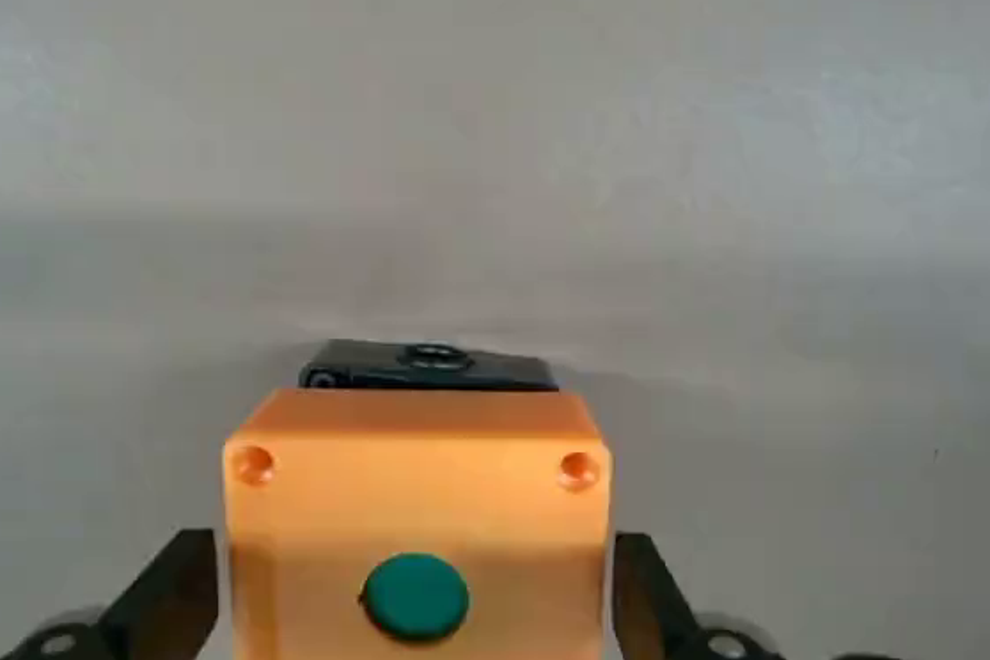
<question>How much left-right adjustment before the fingers are lined up with the black block? Measure in cm.</question>
<answer>Right 0.1 centimetres</answer>
<question>How far from the camera would you say the orange button box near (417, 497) is? Measure in cm.</question>
<answer>About 13.5 centimetres</answer>
<question>How far forward of the tool tip is the black block, along the tool axis? Measure in cm.</question>
<answer>About 3.8 centimetres</answer>
<question>How far are the fingers' ends from the green button? Measure in cm.</question>
<answer>About 1.9 centimetres</answer>
